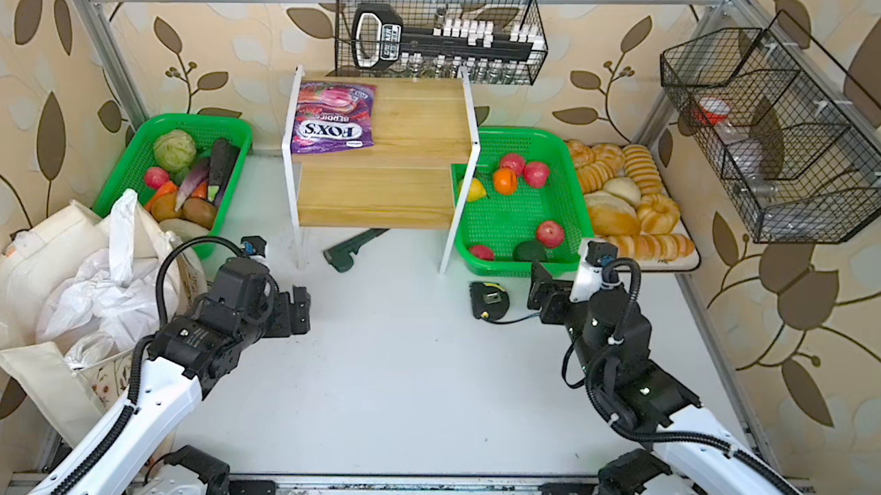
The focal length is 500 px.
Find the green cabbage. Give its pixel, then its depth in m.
(174, 150), 1.125 m
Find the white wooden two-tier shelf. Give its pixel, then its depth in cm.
(356, 153), 76.4 cm
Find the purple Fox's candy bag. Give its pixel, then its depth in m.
(322, 121), 0.780 m
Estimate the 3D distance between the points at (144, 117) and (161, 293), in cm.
64.0
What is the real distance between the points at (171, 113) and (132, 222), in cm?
48.9
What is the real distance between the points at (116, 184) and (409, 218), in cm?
62.4
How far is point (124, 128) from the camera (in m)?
1.142
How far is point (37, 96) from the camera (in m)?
0.840
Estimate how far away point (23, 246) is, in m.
0.771
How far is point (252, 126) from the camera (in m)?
1.201
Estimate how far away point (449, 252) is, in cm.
95.0
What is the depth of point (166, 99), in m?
1.139
